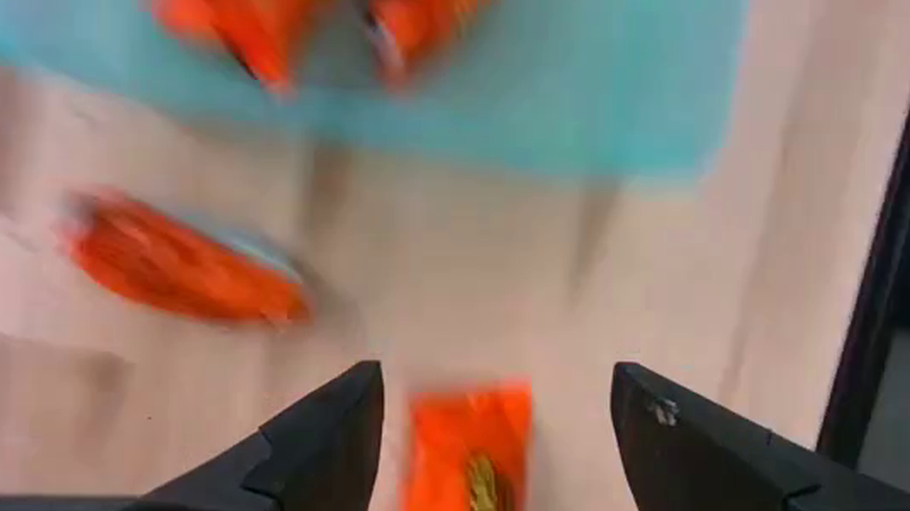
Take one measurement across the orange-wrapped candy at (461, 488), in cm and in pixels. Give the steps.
True span ≈ 4.5 cm
Endpoints: (404, 484), (524, 494)
Span in pixels = √((524 − 404)² + (494 − 484)²) = 120 px
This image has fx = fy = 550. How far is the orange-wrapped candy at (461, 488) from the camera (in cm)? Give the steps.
Distance from the camera = focal length × true span / span in pixels = 550 × 4.5 / 120 = 20.6 cm
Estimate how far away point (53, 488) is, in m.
0.19
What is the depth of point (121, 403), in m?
0.19
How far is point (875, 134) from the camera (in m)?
0.23
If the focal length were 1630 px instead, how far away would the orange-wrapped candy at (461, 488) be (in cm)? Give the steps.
Distance from the camera = focal length × true span / span in pixels = 1630 × 4.5 / 120 = 61.1 cm
